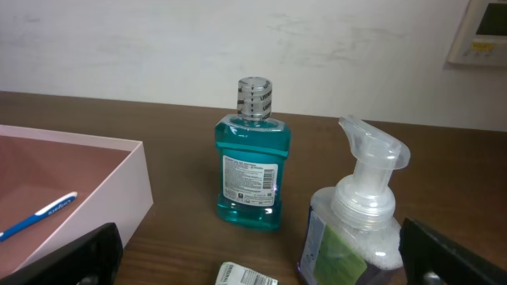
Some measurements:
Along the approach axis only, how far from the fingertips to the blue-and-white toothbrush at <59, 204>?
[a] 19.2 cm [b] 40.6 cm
a
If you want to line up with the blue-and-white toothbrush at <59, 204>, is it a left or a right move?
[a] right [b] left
b
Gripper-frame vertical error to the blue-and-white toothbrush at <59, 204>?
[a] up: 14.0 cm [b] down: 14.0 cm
b
